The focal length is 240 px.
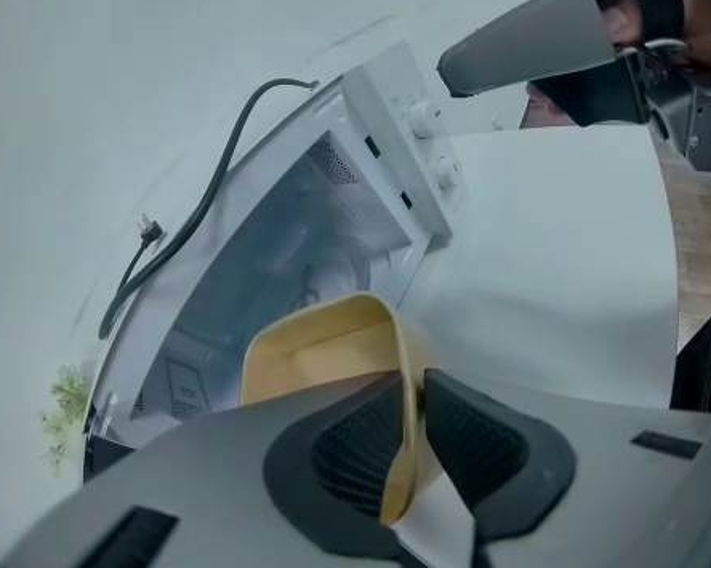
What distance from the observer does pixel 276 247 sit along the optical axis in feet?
1.52

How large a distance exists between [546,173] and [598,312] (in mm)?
242

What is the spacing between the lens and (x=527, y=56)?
0.06 m

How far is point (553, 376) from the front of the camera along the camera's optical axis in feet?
0.60

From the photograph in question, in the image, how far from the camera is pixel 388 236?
1.044 feet

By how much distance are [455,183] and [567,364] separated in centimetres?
23.9

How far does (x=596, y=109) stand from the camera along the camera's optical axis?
6.7cm

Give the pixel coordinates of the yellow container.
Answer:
[322,343]

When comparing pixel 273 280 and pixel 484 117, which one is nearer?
pixel 273 280

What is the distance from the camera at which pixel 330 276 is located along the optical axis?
0.39m

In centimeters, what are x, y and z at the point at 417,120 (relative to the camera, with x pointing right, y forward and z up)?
(5.6, 20.4, 16.5)

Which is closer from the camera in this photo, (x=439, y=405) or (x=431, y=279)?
(x=439, y=405)

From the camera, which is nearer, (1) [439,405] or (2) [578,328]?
(1) [439,405]

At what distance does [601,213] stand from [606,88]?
9.48 inches

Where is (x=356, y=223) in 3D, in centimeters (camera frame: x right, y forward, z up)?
(-0.1, 33.4, 8.5)

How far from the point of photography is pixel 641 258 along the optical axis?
15.2 centimetres

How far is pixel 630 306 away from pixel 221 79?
69.5cm

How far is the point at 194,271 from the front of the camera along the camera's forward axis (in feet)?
0.54
